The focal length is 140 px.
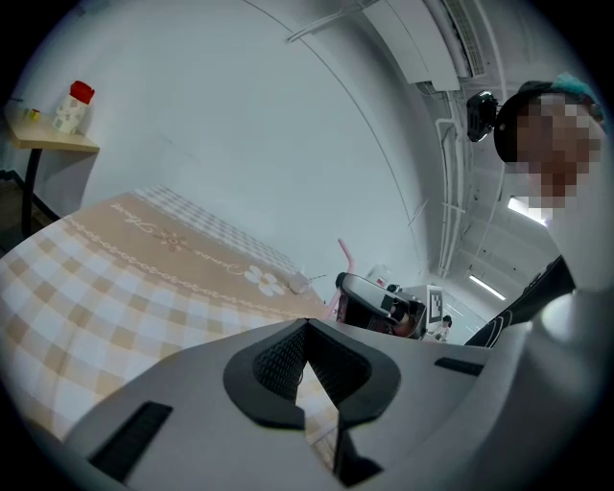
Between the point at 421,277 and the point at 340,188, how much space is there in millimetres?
3571

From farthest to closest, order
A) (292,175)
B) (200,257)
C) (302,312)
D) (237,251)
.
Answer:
(292,175), (237,251), (302,312), (200,257)

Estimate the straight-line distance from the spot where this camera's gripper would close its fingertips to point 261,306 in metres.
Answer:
0.32

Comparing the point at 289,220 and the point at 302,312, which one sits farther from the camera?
the point at 289,220

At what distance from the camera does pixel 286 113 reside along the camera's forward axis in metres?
0.68

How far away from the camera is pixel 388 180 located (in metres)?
1.27

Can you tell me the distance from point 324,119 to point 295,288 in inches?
41.91

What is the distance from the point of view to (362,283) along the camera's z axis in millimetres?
179

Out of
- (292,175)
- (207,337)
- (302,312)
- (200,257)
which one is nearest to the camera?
(207,337)

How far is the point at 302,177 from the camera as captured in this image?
36.20 inches

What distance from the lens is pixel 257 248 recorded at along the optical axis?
2.568 ft

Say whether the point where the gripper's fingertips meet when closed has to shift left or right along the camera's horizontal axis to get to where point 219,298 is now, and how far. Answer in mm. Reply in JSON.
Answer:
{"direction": "left", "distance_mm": 210}

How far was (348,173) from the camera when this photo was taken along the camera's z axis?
3.451ft

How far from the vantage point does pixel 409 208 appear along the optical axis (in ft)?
5.36

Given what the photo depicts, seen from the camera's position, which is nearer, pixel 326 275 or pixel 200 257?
pixel 200 257

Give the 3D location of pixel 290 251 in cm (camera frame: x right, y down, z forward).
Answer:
(-13.1, 4.4, 112.1)

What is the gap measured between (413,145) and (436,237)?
2210mm

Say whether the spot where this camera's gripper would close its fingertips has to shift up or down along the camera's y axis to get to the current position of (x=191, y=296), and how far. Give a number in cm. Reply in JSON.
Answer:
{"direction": "down", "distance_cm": 4.9}

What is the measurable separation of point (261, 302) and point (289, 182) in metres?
0.77

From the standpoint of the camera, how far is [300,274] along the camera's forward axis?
2.027 ft

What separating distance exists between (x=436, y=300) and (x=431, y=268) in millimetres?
4324

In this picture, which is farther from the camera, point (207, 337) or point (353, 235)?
point (353, 235)

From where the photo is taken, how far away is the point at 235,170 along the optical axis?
720 millimetres

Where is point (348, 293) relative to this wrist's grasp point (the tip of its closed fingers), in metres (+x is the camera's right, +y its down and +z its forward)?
(0.045, 0.007, 0.064)

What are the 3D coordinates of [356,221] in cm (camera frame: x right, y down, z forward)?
(46.0, -23.4, 130.1)

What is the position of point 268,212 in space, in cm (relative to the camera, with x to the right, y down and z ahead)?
(-25.4, -22.1, 91.5)

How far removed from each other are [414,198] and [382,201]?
726 millimetres
